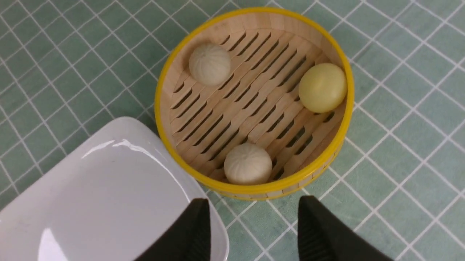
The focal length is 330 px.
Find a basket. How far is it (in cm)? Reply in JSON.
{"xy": [254, 190], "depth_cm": 33.6}
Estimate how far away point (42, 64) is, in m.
0.524
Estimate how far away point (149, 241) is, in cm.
39.5
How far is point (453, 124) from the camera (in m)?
0.386
